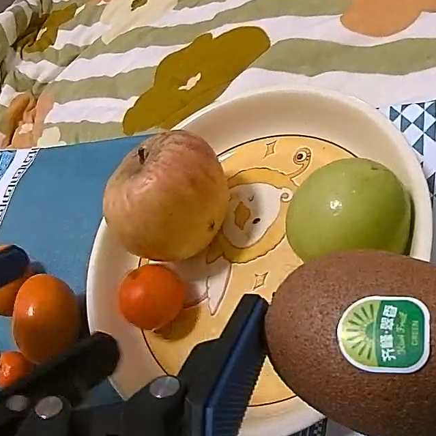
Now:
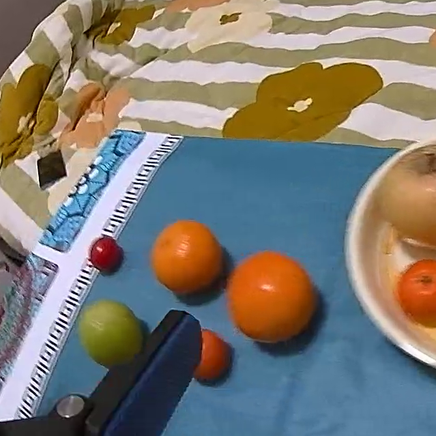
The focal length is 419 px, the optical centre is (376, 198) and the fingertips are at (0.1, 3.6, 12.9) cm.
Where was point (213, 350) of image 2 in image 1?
[18, 371]
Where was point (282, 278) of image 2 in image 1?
[41, 302]
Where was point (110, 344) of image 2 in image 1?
out of view
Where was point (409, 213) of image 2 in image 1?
[118, 224]
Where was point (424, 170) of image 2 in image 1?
[134, 172]
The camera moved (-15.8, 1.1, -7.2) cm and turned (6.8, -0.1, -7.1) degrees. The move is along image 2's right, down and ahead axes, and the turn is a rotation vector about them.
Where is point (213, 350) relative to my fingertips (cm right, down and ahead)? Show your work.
Match in image 1: (18, 371)
Lens distortion: too large to triangulate
Estimated depth ≈ 25.2 cm
Right of the camera ≈ -10.9 cm
Down from the camera ≈ 10.2 cm
Offset = (right, down, depth) − fingertips = (-10.9, 10.2, 25.2) − (0.1, 3.6, 12.9) = (-11.0, 6.6, 12.3) cm
Between the fingers? no
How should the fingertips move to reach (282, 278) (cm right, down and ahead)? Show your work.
Match in image 1: (41, 302)
Lens distortion: too large to triangulate
Estimated depth ≈ 25.2 cm
Right of the camera ≈ -5.8 cm
Down from the camera ≈ 5.0 cm
Offset = (right, down, depth) − fingertips = (-5.8, 5.0, 25.2) − (0.1, 3.6, 12.9) = (-5.9, 1.4, 12.3) cm
Between the fingers? no
